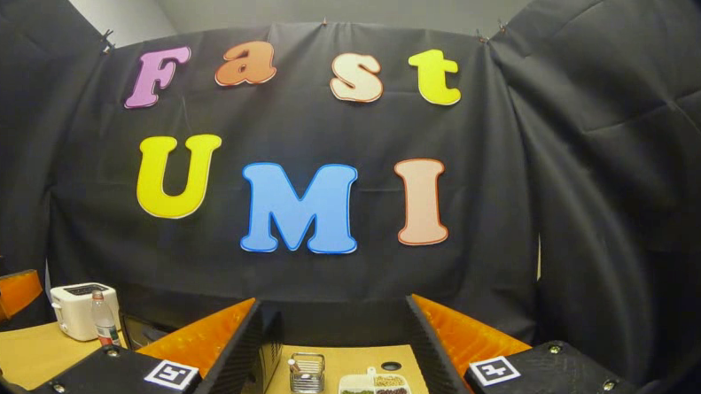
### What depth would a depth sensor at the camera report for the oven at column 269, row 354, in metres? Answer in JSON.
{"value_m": 0.520}

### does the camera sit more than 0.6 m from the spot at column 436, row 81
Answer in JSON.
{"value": true}

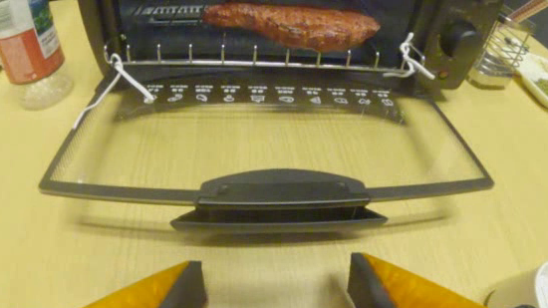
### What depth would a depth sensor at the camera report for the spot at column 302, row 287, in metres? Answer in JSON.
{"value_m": 0.165}

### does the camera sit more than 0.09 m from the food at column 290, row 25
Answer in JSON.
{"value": true}

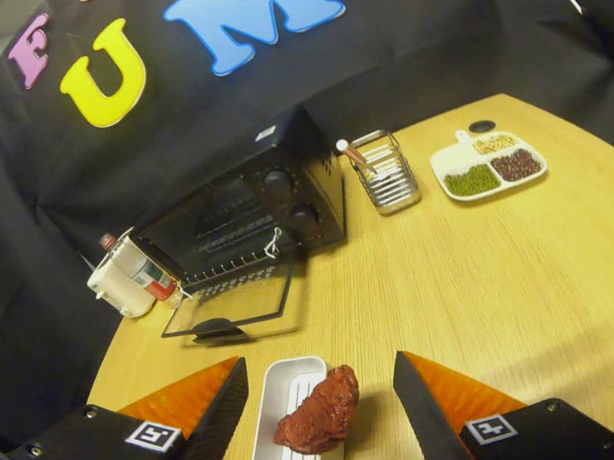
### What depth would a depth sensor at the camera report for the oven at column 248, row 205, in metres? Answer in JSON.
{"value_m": 0.542}

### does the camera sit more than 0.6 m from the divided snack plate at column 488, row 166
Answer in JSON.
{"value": false}

